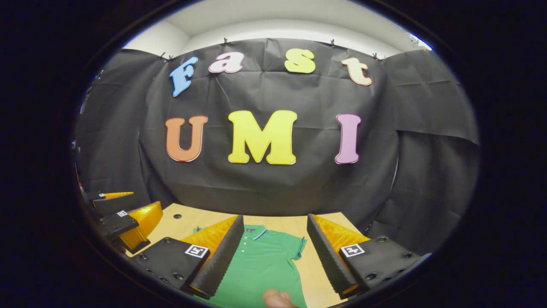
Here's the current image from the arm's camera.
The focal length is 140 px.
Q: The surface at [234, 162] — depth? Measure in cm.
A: 70.3
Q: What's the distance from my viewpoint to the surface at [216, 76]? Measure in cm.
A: 63.0
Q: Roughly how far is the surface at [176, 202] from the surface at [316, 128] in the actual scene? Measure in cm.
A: 103.6
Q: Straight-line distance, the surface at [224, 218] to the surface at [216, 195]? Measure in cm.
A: 15.7
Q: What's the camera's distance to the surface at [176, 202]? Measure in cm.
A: 71.9
